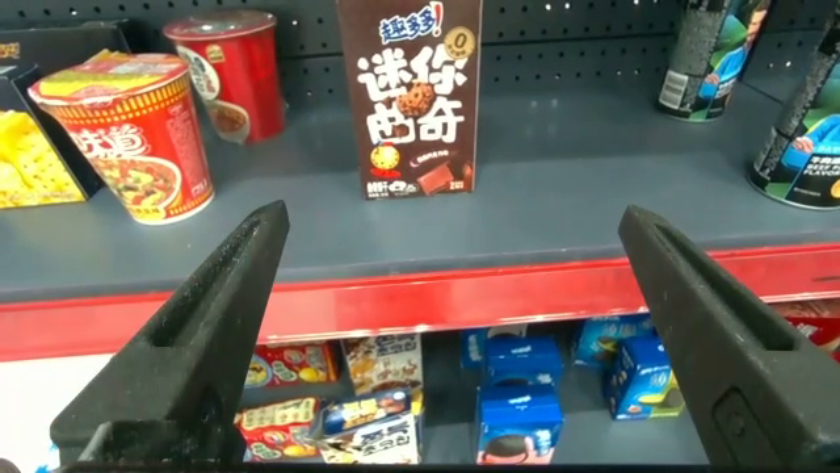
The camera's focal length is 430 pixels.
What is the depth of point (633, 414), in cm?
61.2
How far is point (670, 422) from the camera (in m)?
0.618
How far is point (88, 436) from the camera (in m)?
0.061
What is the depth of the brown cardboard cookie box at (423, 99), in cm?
29.2
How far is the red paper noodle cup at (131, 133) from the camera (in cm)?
29.2
